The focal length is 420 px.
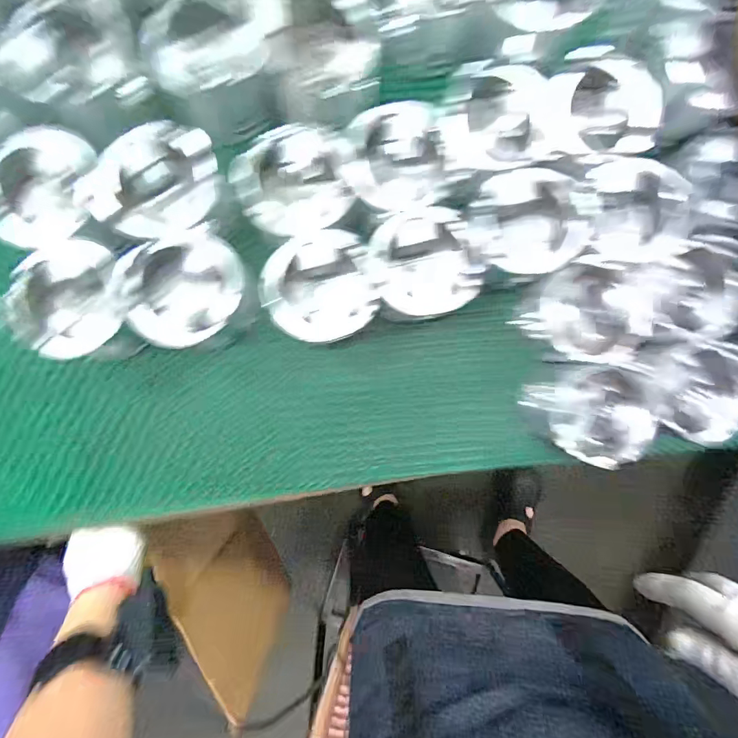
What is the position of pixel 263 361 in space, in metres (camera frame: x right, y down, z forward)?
(-0.110, -0.008, 0.438)

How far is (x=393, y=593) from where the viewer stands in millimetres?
585

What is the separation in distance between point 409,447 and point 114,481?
30.6cm

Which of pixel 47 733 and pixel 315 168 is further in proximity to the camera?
pixel 315 168

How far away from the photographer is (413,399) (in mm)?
464

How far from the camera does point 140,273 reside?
1.169ft

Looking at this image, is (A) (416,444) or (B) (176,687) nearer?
(A) (416,444)

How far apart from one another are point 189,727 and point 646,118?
0.862 metres

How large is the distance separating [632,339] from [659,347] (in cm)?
2.6

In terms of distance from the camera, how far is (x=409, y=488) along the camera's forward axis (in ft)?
3.942

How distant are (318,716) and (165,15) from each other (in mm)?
976

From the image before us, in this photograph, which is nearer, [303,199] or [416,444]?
[303,199]

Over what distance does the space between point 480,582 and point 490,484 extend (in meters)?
0.257

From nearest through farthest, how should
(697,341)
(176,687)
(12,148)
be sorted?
(12,148), (697,341), (176,687)

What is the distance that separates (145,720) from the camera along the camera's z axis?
0.516m

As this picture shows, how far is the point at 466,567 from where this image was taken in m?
1.136

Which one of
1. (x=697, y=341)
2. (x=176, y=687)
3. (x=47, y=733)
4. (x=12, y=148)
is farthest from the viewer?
(x=176, y=687)

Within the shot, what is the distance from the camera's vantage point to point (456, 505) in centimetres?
116.5

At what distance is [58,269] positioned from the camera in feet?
1.223

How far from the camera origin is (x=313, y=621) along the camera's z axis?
41.63 inches

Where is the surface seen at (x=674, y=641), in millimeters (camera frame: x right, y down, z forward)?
(229, 204, 316)

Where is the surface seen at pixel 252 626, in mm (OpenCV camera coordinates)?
(-192, 423, 692)

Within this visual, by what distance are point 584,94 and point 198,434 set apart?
1.591ft
